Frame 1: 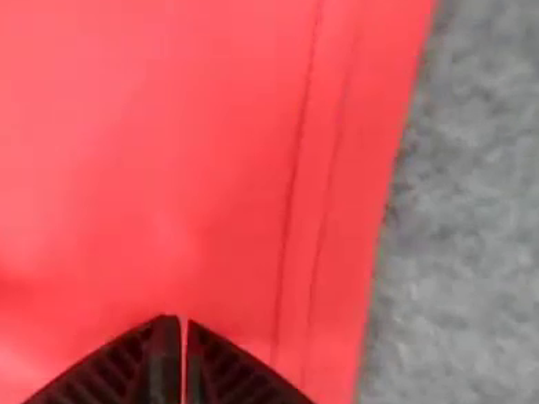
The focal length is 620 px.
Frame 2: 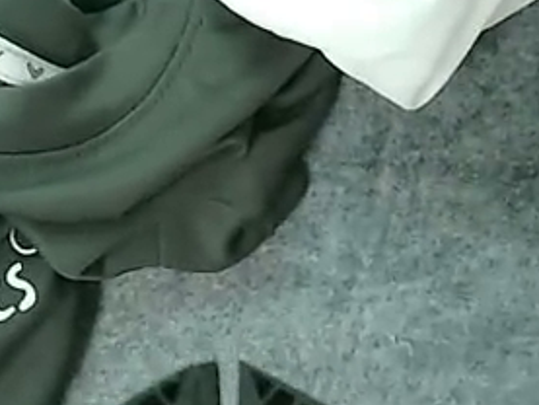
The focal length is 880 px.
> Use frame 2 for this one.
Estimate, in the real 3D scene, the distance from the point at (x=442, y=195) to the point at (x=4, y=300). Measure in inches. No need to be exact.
5 inches.
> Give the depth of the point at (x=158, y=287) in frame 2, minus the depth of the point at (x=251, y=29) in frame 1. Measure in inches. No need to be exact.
6 inches.
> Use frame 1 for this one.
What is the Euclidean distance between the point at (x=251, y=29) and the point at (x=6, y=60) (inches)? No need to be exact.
2 inches.
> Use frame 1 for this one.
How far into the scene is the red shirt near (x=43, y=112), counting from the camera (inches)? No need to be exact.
5 inches.
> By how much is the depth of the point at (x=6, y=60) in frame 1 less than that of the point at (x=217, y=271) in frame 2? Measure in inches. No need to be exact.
6 inches.
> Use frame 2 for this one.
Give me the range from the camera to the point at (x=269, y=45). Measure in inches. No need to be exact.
9 inches.
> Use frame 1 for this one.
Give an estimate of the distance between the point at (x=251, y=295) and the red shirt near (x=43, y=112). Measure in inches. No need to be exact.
2 inches.
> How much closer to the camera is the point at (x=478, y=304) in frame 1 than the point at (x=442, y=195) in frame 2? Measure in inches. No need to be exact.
5 inches.
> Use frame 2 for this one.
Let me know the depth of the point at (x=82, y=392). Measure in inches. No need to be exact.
11 inches.
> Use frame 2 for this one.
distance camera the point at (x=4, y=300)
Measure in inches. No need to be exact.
10 inches.
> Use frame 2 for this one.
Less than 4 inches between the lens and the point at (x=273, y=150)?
No.
